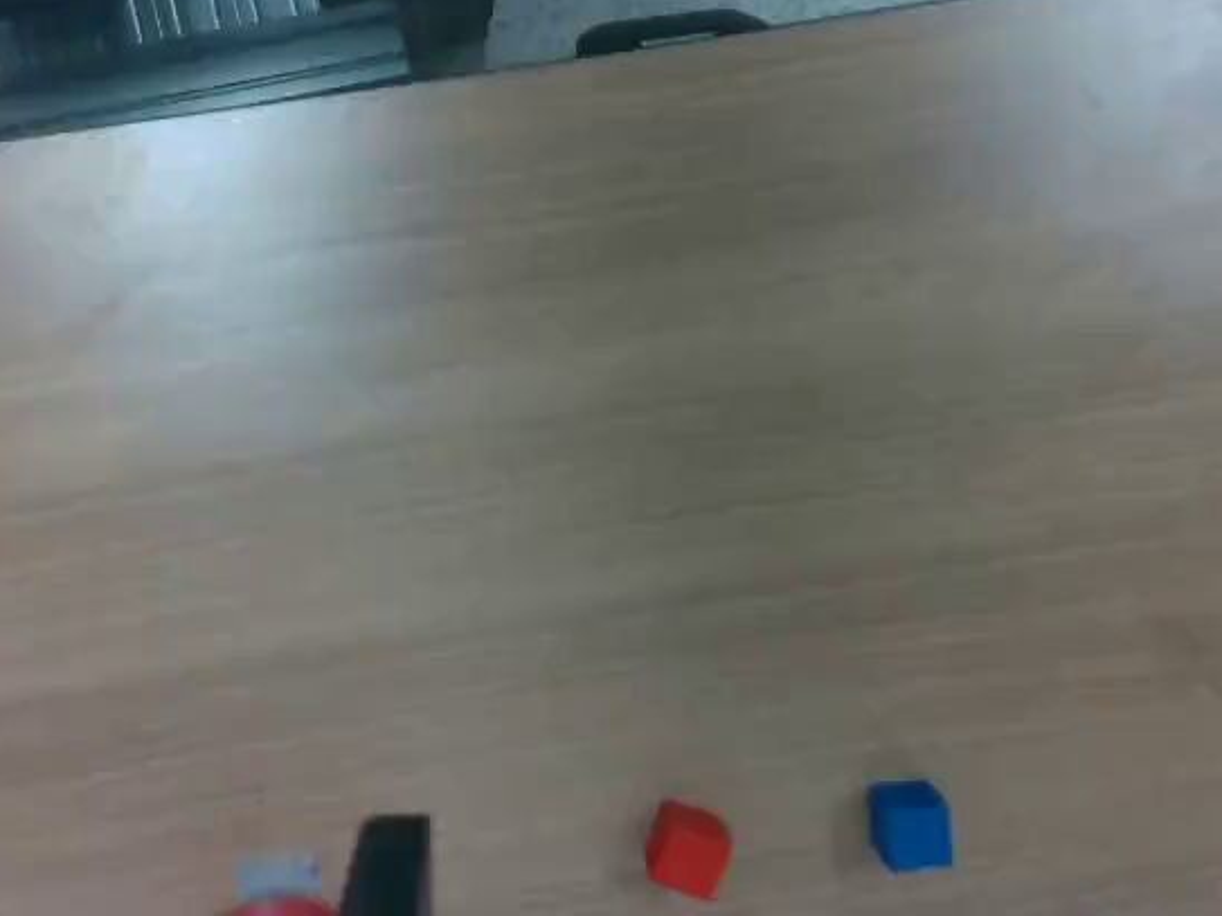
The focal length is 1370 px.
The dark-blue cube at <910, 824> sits 54.0cm from the camera.
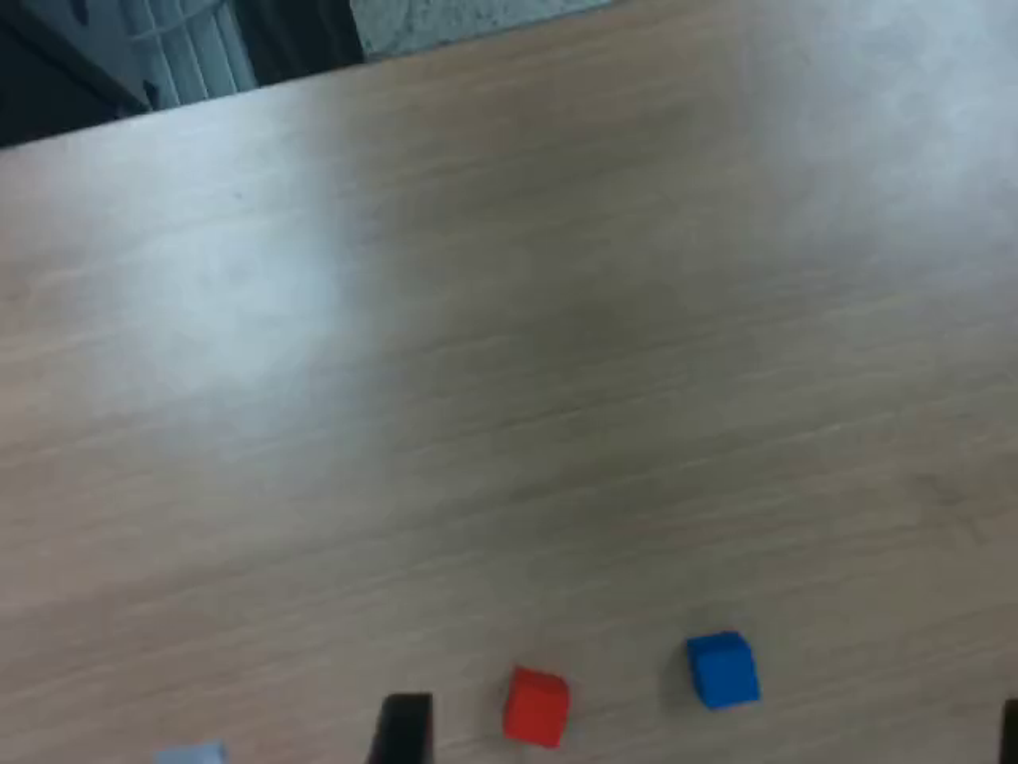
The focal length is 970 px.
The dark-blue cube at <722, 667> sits 44.7cm from the camera.
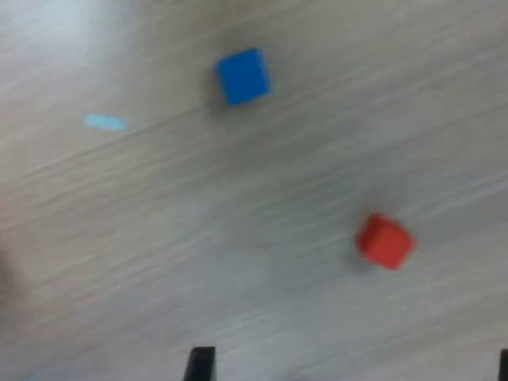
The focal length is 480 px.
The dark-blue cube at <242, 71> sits 28.0cm from the camera.
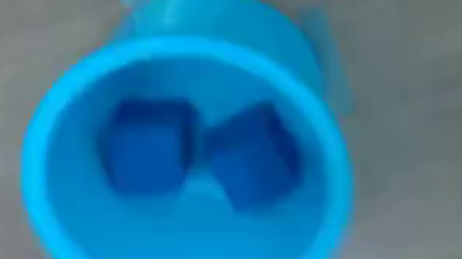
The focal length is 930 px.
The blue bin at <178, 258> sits 32.4cm from the camera.
